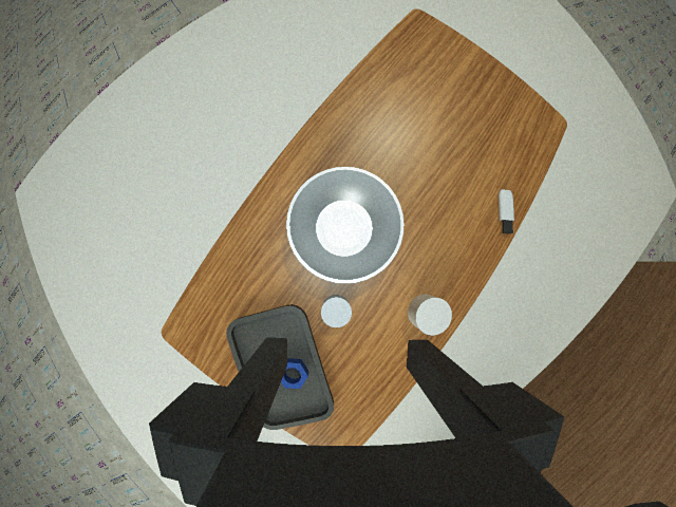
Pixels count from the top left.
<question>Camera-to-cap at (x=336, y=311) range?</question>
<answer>13.2 in</answer>
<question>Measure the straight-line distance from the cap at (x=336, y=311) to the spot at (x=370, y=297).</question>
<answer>2.0 in</answer>
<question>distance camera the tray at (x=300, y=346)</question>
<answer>14.2 in</answer>
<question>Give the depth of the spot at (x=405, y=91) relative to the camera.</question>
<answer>14.7 in</answer>
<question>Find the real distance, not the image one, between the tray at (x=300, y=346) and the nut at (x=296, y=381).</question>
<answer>1.7 in</answer>
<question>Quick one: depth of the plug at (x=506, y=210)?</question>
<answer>14.2 in</answer>
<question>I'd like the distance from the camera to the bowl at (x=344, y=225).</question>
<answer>14.3 in</answer>
